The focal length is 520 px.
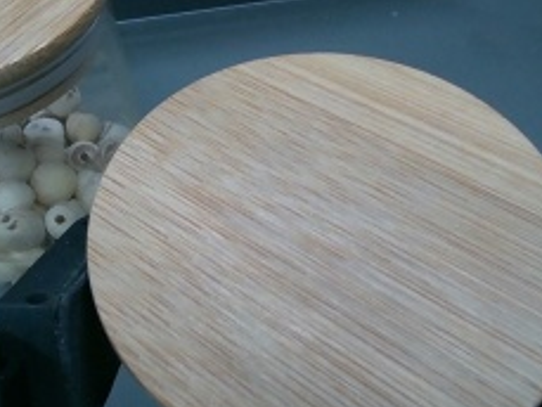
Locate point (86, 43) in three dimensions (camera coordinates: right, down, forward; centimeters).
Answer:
(-3.6, -3.1, 9.9)

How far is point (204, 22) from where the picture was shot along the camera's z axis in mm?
232

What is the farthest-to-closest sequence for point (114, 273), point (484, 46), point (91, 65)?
1. point (484, 46)
2. point (91, 65)
3. point (114, 273)

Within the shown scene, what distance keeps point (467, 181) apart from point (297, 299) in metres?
0.029

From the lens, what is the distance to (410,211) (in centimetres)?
6.5

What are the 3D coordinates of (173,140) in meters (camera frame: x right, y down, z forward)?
(-0.014, -0.009, 0.076)

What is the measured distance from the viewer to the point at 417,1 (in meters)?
0.242

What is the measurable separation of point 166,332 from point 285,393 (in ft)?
0.048

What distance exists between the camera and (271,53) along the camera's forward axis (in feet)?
0.726

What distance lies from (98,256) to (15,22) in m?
0.056

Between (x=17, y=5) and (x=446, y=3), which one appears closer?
(x=17, y=5)

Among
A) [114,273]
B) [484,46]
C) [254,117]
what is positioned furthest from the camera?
[484,46]

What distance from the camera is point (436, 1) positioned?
0.797 ft

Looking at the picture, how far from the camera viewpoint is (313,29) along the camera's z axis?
0.230 meters

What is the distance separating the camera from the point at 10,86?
8.9 centimetres

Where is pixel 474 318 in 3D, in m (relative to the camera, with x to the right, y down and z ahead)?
(0.022, 0.013, 0.056)

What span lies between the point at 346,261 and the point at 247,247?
0.012 meters

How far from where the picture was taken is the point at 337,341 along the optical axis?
0.055 metres

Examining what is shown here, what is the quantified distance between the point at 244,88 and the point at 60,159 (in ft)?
0.177

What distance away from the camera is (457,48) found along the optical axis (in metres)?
0.225

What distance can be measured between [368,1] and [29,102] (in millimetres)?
188

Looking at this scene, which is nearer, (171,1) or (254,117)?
(254,117)

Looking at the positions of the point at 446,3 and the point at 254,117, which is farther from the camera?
the point at 446,3
